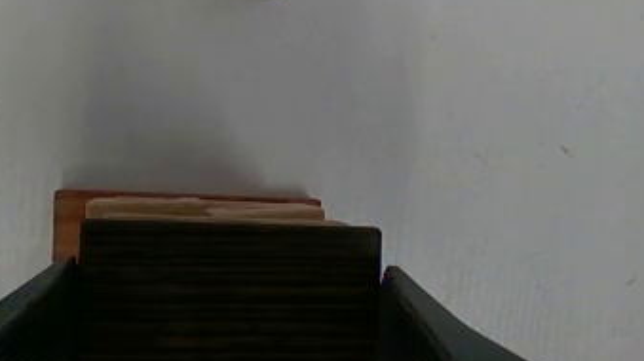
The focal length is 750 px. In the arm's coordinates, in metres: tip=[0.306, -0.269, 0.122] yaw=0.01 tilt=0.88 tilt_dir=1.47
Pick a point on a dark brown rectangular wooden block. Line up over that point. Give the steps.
Dark brown rectangular wooden block: pixel (228, 295)
Where the gripper would land: (228, 280)
Error right in the image ≈ 0.000 m
Error up in the image ≈ -0.002 m
Image right, in the arm's axes = (cos(yaw), sin(yaw)) = (cos(0.01), sin(0.01)) = (1.000, 0.010)
Image up, in the arm's axes = (-sin(yaw), cos(yaw)) = (-0.010, 1.000)
Move = error right × image right + error up × image up = 0.000 × (1.000, 0.010) + (-0.002) × (-0.010, 1.000) = (0.000, -0.002) m
Goal = tip + move = (0.306, -0.269) + (0.000, -0.002) = (0.306, -0.271) m
Distance to move = √(0.000² + (-0.002)²) = 0.002 m
Lined up before moving (within 0.02 m)? 0.002 < 0.02, so yes
